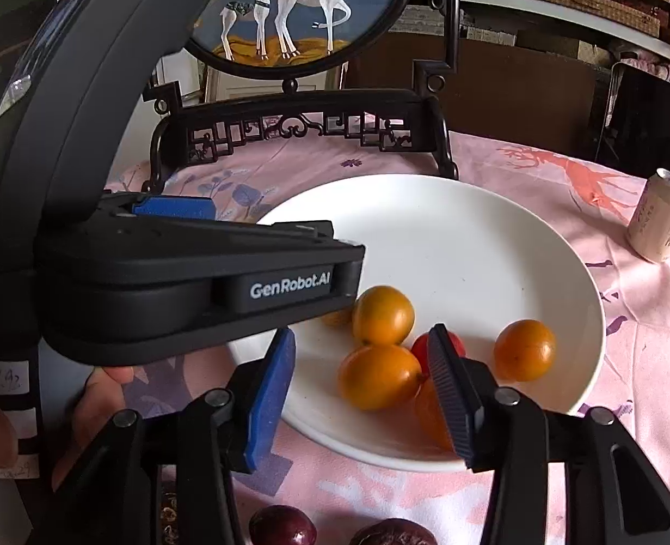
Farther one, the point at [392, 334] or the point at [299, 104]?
The point at [299, 104].
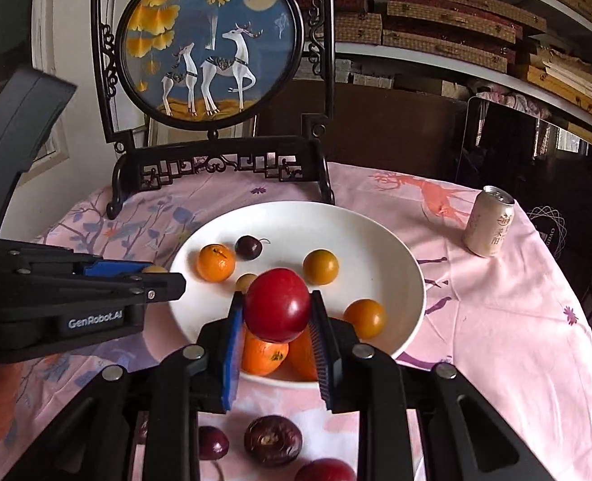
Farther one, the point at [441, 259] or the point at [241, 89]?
The point at [241, 89].
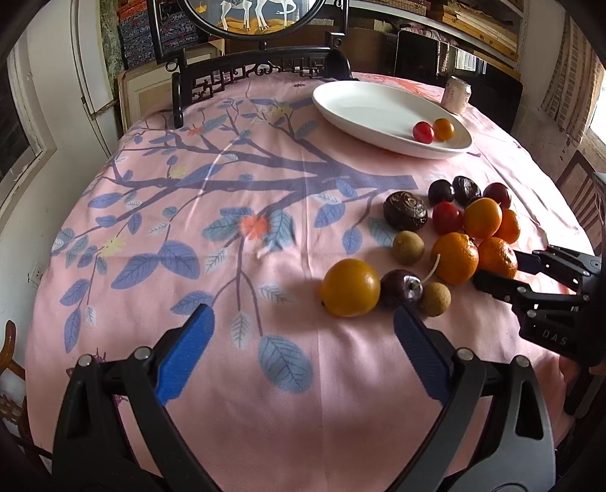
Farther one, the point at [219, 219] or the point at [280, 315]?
The point at [219, 219].
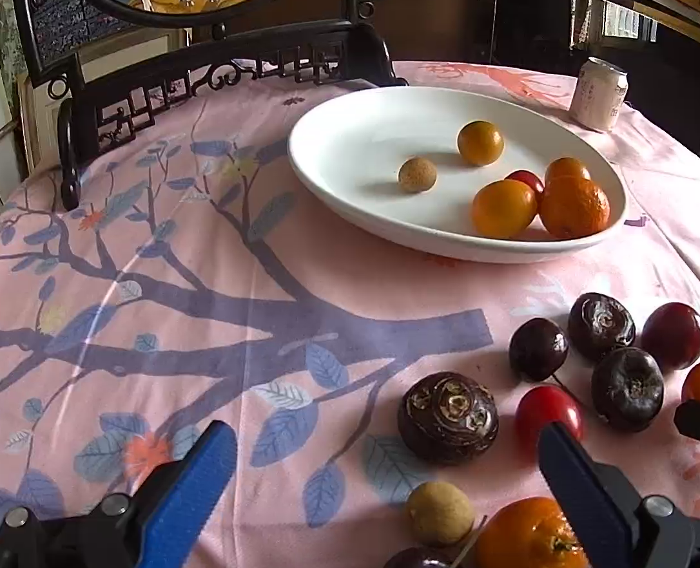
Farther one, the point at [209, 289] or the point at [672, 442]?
The point at [209, 289].
